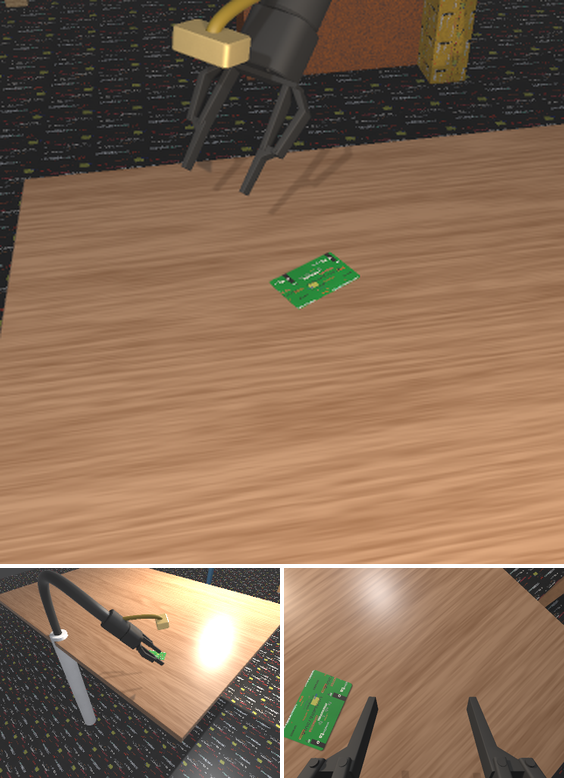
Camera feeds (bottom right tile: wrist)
> How long would a straight line from the card at pixel (317, 710) to pixel (510, 658) be (centimetres)?
26.3
> Any idea how far pixel (497, 659) is from pixel (355, 697) (centimetres)?
19.7
> Need depth of the card at pixel (317, 710) from the camera. Give it in centimetres.
21.6
